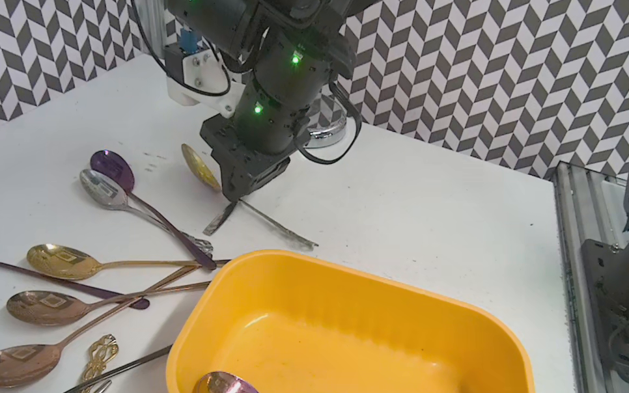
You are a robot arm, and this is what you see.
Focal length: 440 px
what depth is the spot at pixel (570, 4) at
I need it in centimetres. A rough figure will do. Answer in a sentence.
The distance from the camera to the spot at pixel (570, 4) is 64 centimetres.
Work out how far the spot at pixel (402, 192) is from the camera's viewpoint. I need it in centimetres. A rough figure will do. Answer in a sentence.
The spot at pixel (402, 192) appears at a camera distance of 58 centimetres.
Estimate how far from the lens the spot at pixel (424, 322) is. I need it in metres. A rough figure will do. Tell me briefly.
The spot at pixel (424, 322) sits 0.36 metres from the camera.
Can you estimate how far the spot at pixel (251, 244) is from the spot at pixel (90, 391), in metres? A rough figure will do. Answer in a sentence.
The vector from the spot at pixel (90, 391) to the spot at pixel (251, 244) has a length of 0.20 metres.
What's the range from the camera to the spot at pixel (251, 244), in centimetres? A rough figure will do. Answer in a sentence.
The spot at pixel (251, 244) is at a depth of 46 centimetres.
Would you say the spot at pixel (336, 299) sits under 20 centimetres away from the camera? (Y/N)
N
